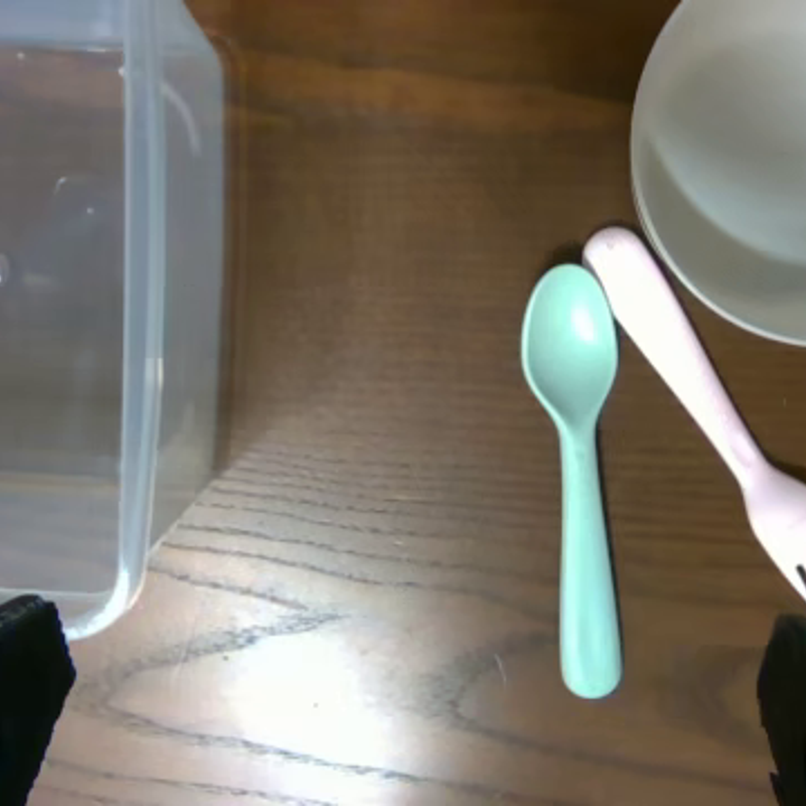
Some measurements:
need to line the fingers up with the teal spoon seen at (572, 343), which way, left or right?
right

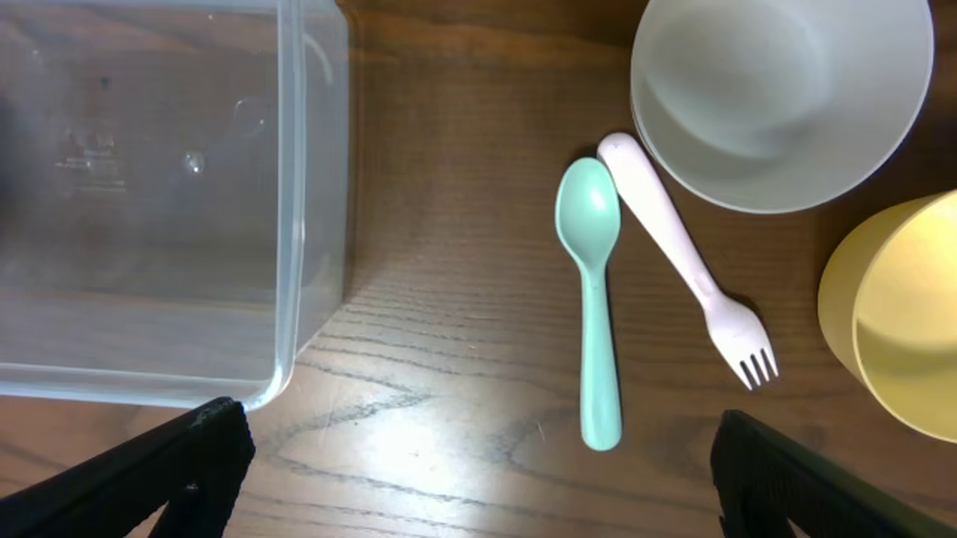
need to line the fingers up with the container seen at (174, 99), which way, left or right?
left

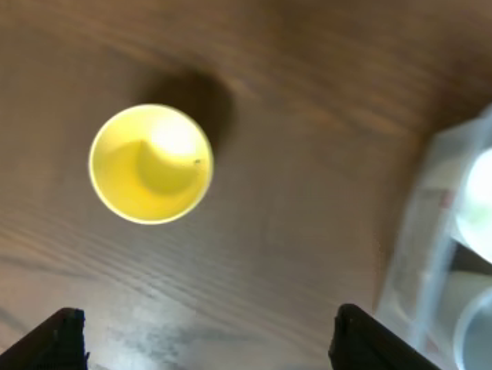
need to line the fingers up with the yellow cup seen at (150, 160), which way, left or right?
left

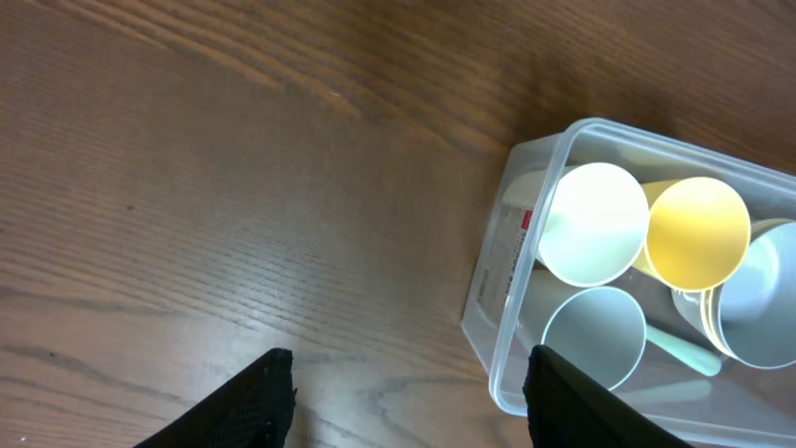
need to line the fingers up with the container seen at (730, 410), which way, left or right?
right

